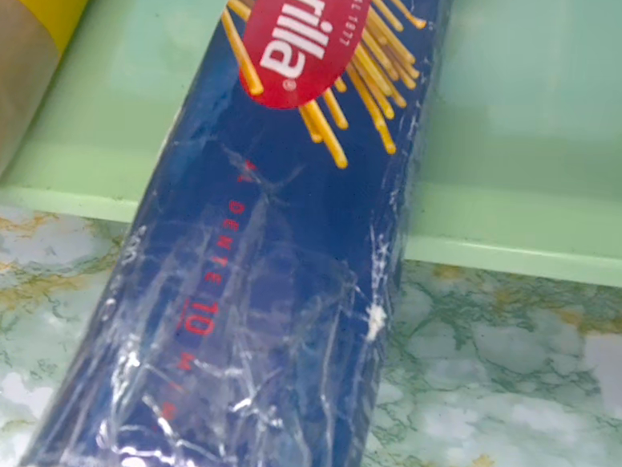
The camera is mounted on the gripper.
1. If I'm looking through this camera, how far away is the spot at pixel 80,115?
Looks like 204 mm.
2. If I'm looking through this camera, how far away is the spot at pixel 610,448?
Looks like 243 mm.
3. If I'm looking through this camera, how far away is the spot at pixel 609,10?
Looks like 220 mm.
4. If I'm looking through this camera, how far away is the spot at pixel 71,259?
Looks like 322 mm.
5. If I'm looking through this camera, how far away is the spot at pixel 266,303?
Looks like 112 mm.
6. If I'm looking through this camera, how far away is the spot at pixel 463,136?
Looks like 186 mm.
